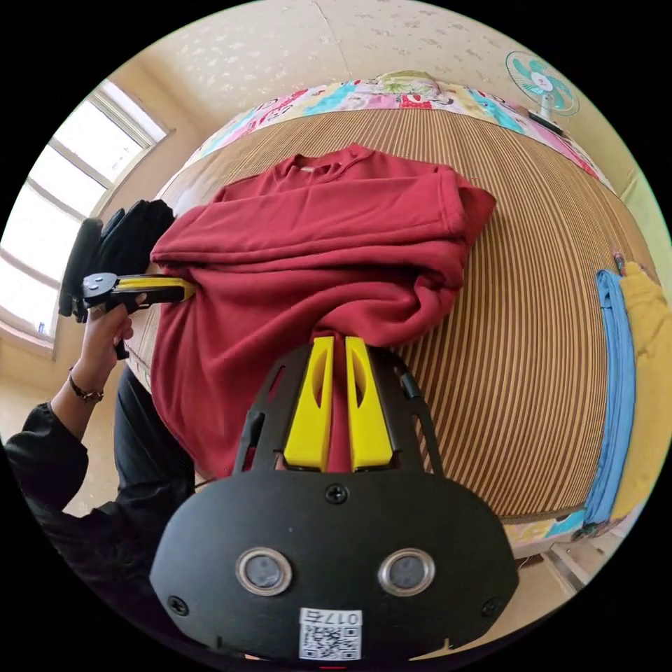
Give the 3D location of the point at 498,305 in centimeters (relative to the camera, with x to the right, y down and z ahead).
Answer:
(18.6, -4.0, 17.3)

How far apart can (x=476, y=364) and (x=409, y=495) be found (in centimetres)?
17.7

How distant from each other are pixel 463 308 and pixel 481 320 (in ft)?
0.083

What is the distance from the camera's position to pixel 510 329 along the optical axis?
0.162 meters

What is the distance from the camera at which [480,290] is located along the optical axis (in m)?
0.182

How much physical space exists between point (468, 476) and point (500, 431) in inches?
2.17

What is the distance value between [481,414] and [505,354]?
6.8cm

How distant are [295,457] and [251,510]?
2.4 centimetres

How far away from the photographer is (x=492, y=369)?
6.34 inches

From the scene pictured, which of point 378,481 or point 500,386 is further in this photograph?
point 500,386

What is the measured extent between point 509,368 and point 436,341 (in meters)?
0.089

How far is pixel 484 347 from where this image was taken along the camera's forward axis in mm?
169

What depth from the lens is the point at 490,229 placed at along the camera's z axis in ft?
0.632

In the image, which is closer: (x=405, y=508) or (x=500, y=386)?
(x=405, y=508)

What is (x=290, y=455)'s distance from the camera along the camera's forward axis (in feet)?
0.196

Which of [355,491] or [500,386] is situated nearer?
[355,491]

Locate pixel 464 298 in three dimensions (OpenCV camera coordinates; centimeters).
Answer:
(14.4, -4.7, 18.5)

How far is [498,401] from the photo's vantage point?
0.151 meters

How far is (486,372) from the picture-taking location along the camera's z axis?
0.534ft

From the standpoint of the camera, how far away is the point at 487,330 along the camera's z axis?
17.3 cm

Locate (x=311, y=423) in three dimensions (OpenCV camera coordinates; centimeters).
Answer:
(-0.8, 3.1, 7.0)
